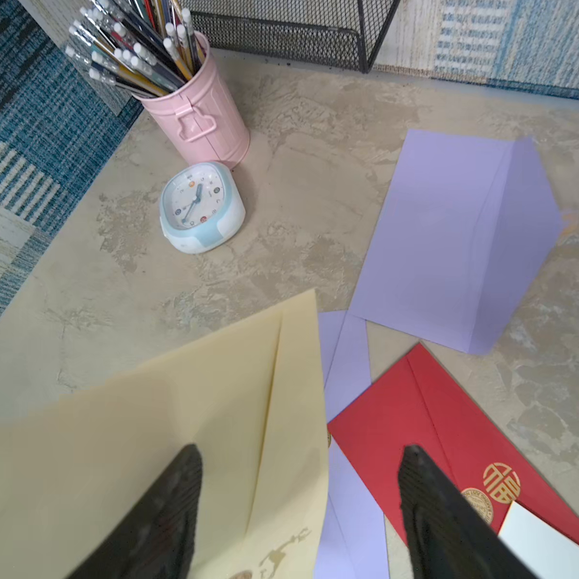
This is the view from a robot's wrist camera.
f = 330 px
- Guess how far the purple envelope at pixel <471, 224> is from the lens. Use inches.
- 12.9 inches.
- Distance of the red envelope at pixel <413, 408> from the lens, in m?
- 0.282 meters.
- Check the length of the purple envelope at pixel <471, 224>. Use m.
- 0.220 meters.
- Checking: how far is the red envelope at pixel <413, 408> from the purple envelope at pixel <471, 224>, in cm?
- 18.0 centimeters.
